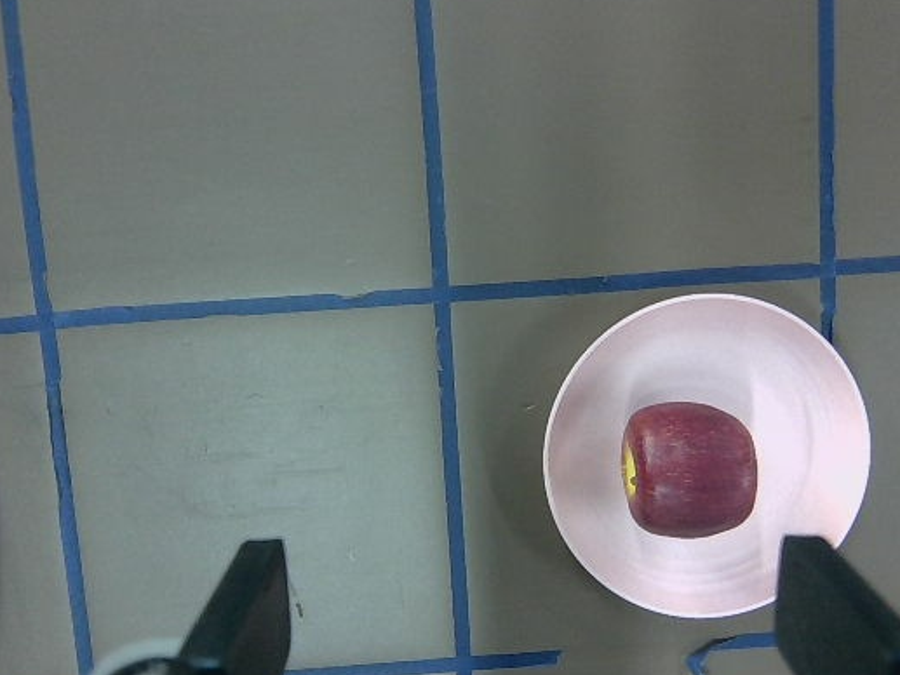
Operator: vector from the fingertips to the dark red apple, camera axes (x right, y down, z forward), in mm?
Robot: (103, 13, 273)
